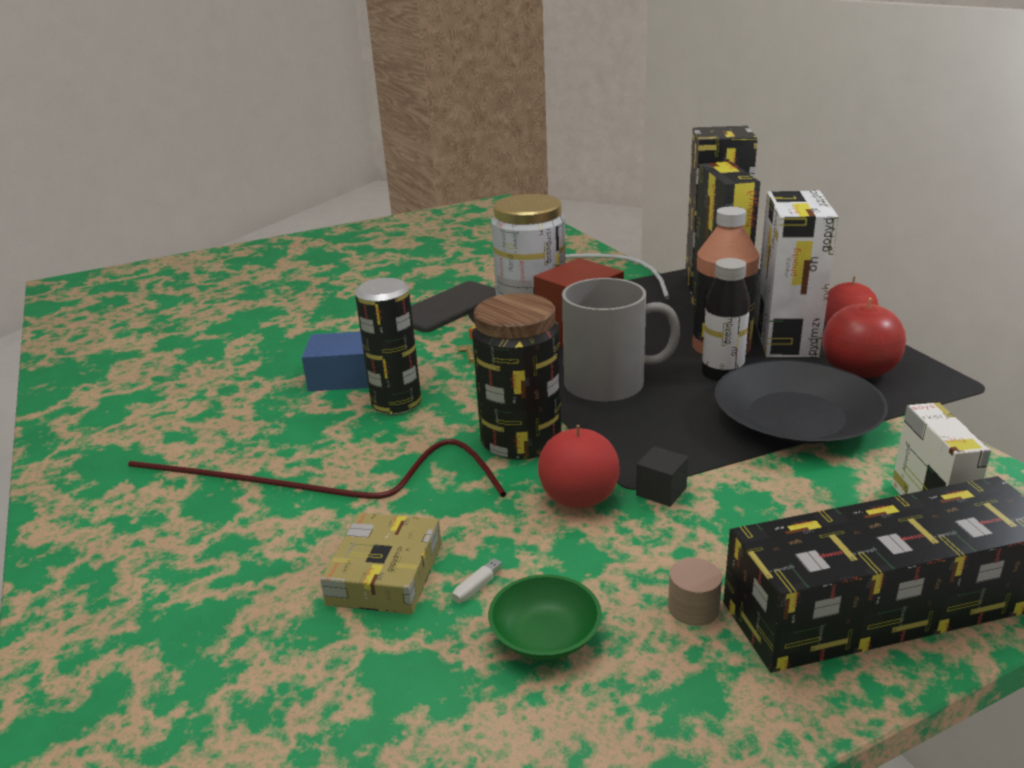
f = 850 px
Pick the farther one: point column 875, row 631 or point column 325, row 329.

point column 325, row 329

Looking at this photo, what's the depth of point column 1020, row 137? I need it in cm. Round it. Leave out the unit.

99

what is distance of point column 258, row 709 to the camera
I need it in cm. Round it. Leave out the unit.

55

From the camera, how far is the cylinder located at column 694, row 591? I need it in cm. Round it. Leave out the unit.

58

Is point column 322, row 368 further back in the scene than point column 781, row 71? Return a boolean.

false

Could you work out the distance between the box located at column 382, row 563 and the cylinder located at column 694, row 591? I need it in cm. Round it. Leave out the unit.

23

